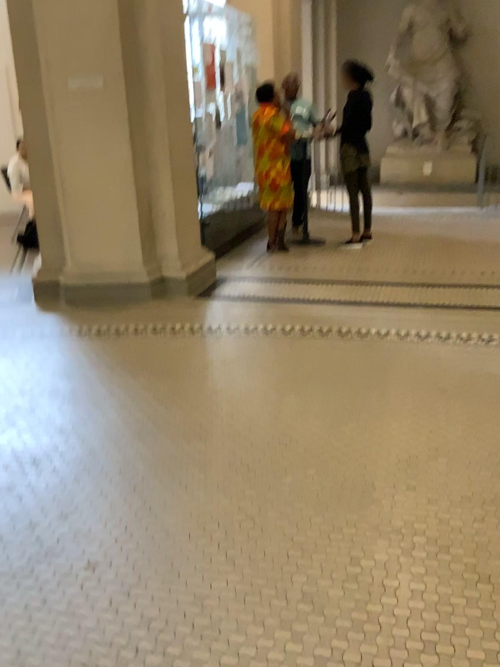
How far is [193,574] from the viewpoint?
2.10 m

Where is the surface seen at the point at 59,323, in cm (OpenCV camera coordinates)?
(-133, -7, 468)

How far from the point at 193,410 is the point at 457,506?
1357 millimetres

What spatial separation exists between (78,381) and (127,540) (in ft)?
5.01

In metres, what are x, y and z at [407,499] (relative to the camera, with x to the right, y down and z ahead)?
(0.58, 0.61, 2.43)

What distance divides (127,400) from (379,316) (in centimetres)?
183

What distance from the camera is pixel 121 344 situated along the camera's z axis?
13.7ft

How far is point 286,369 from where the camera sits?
12.0 ft

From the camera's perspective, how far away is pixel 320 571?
2083 millimetres

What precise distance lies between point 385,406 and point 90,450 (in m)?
1.38

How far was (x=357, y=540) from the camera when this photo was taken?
87.4 inches

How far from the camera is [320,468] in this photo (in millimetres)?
2655

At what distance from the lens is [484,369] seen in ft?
11.7

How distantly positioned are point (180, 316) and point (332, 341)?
1.17 meters

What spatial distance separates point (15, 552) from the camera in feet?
7.40

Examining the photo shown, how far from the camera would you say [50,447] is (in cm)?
294

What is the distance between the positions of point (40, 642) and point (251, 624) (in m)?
0.58

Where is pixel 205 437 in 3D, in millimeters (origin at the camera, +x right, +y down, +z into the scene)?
(-196, 462, 2949)
